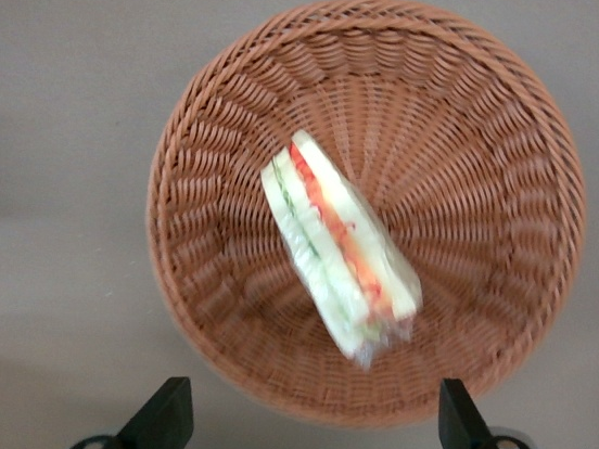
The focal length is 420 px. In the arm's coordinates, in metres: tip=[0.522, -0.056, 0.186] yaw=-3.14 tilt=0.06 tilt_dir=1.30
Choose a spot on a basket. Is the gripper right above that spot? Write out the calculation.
Basket: at (509, 158)
Spot straight below the gripper: (328, 322)
Offset right in the image ≈ 0.123 m
Offset up in the image ≈ 0.083 m
Image right, in the arm's axes = (cos(yaw), sin(yaw)) = (cos(-3.14), sin(-3.14)) = (-1.000, -0.002)
Image up, in the arm's axes = (-sin(yaw), cos(yaw)) = (0.002, -1.000)
Move = offset right * image right + offset up * image up = 0.123 * (-1.000, -0.002) + 0.083 * (0.002, -1.000) = (-0.123, -0.083) m
Target = tip + move = (0.522, -0.056) + (-0.123, -0.083) = (0.399, -0.139) m
Distance to move = sqrt((-0.123)^2 + (-0.083)^2) = 0.148 m
Lined up (within 0.02 m)? 0.148 >= 0.02, so no
